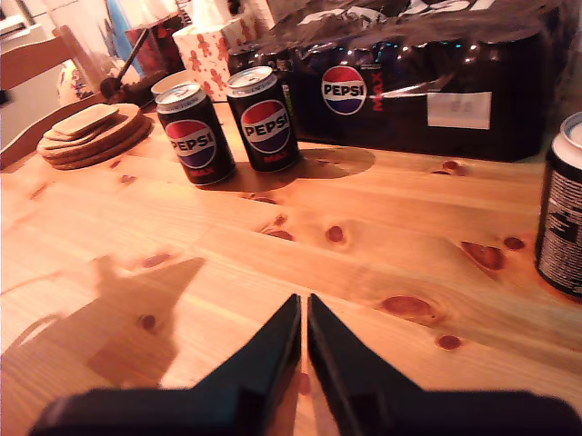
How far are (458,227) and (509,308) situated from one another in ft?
0.30

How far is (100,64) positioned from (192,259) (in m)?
0.78

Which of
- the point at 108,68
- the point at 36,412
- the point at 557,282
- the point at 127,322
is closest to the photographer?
the point at 557,282

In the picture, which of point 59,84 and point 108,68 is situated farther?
point 59,84

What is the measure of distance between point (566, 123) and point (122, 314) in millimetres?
374

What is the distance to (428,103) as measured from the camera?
1.390 feet

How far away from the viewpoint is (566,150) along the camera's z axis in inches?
9.14

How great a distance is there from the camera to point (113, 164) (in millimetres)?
662

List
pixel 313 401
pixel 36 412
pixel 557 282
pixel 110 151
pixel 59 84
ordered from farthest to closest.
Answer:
pixel 59 84 → pixel 110 151 → pixel 36 412 → pixel 557 282 → pixel 313 401

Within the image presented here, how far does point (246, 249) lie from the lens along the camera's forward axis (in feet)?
1.34

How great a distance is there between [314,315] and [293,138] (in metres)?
0.41

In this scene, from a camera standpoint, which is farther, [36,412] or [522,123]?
[522,123]

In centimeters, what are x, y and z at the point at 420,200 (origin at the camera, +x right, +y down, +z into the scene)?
(12.1, -2.0, 40.2)

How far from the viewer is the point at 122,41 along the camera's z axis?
96.5cm

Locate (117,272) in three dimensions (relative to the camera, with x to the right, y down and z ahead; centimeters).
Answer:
(-18.8, 5.4, 43.2)

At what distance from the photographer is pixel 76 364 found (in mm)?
343

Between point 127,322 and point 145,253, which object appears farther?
point 145,253

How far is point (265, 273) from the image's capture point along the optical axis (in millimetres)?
375

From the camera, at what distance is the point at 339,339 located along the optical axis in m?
0.10

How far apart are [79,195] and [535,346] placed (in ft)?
1.94

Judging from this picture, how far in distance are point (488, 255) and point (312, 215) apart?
0.562ft

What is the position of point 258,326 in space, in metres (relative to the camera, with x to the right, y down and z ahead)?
(-0.031, 0.085, 0.329)

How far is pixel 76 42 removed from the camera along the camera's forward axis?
971 millimetres
